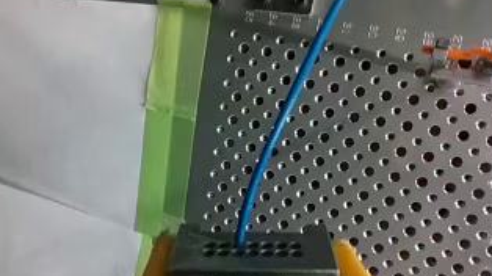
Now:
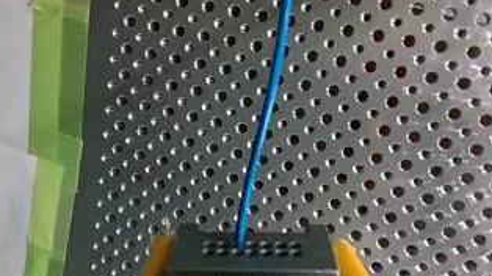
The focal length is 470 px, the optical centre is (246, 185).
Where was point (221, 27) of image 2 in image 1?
[316, 126]
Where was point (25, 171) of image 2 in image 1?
[131, 245]
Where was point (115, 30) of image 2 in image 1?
[219, 127]
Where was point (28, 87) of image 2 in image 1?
[138, 173]
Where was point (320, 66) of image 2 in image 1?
[408, 161]
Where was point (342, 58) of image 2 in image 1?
[428, 155]
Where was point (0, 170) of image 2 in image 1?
[107, 244]
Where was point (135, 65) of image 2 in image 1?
[236, 156]
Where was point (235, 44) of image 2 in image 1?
[329, 141]
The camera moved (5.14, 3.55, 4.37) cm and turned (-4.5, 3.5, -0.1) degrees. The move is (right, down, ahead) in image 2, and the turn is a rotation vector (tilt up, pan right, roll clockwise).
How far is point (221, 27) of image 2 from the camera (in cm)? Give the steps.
Match in image 1: (316, 126)
Lens distortion: small
Corrected for the turn = (316, 126) rotated by (4.5, -3.5, 0.1) degrees = (288, 89)
Parallax in x = 288 - 221 = 67 px
Pixels from centre = 288 - 246 = 42 px
Depth = (focal length · move right - pixels from centre · move ahead) / parallax = (470 · 5.14 - 42 · 4.37) / 67 = (2415.8 - 183.54) / 67 = 2232.26 / 67 = 33.3 cm
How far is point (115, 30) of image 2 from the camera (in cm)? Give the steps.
Match in image 1: (219, 127)
Lens distortion: small
Corrected for the turn = (219, 127) rotated by (4.5, -3.5, 0.1) degrees = (190, 89)
Parallax in x = 190 - 115 = 75 px
Pixels from centre = 190 - 246 = -56 px
Depth = (focal length · move right - pixels from centre · move ahead) / parallax = (470 · 5.14 - (-56) · 4.37) / 75 = (2415.8 - (-244.72)) / 75 = 2660.52 / 75 = 35.5 cm
